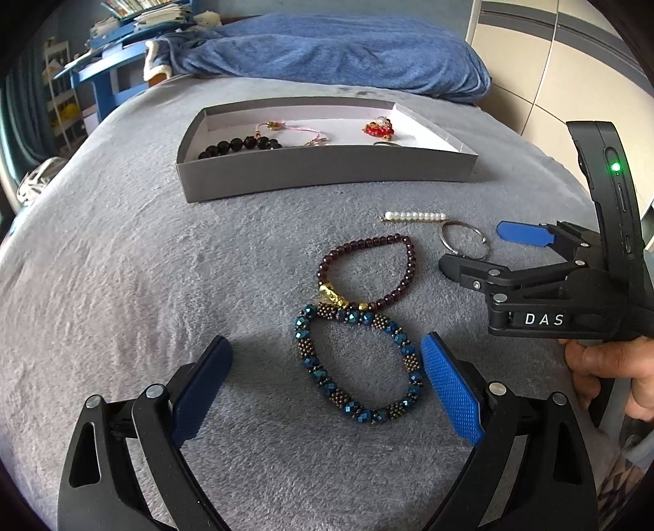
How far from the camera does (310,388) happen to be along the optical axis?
99mm

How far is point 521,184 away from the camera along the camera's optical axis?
0.957 ft

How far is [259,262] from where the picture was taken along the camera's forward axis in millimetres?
142

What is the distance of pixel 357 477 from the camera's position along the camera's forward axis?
0.244 feet

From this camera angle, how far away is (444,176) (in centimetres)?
22.8

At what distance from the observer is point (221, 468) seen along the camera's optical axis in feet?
0.230

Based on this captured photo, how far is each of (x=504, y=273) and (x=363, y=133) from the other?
260 mm

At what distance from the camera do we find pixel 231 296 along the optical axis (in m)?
0.125

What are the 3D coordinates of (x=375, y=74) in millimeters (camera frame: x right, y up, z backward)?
(176, 707, -699)

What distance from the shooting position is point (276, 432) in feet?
0.278

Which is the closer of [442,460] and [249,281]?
[442,460]

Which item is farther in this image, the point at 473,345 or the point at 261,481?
the point at 473,345

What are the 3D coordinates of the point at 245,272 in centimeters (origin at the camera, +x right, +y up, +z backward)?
(-4.6, -0.2, -13.7)

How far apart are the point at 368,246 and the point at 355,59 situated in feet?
2.976

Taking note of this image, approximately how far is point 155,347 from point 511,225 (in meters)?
0.277

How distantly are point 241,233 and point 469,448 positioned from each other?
178 millimetres

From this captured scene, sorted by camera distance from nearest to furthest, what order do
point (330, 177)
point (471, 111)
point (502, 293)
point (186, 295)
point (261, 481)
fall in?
point (261, 481) < point (502, 293) < point (186, 295) < point (330, 177) < point (471, 111)

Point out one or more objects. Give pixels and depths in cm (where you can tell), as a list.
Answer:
- cream wall (552, 82)
- pink cord bracelet (292, 129)
- dark red bead bracelet (368, 270)
- red bead charm (378, 129): 28.3 cm
- blue blanket (327, 53): 64.9 cm
- pearl hair pin (415, 215): 18.0 cm
